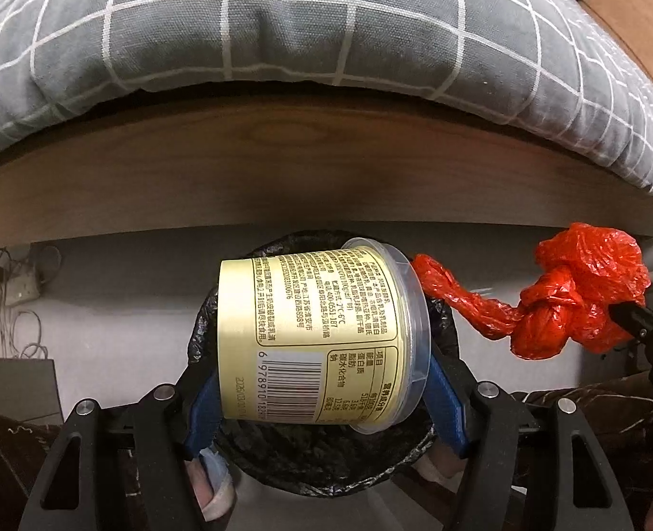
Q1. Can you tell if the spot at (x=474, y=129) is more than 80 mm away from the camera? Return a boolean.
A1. True

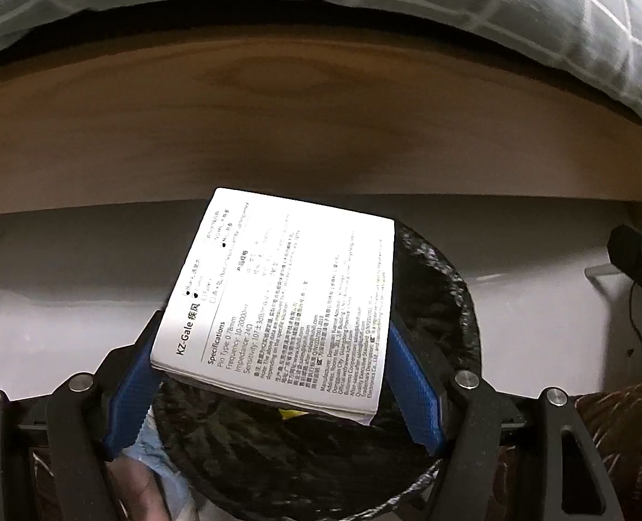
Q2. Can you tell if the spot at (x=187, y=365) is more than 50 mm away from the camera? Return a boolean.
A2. True

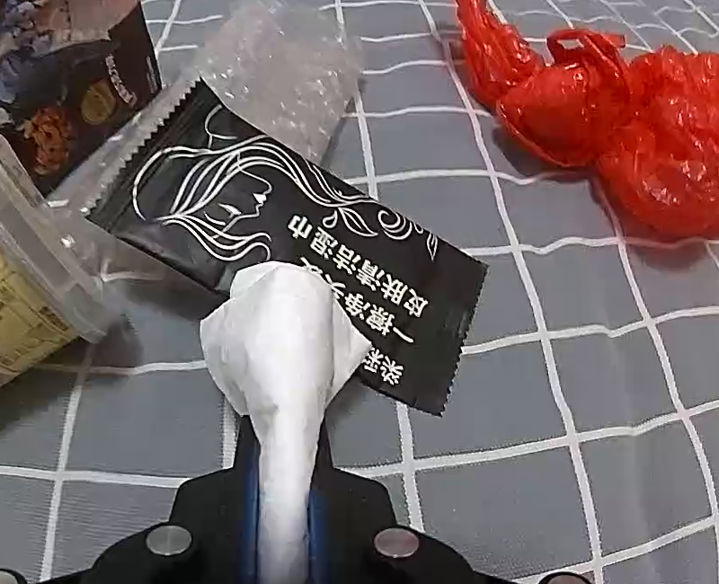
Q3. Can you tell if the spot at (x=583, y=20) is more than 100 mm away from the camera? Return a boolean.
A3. True

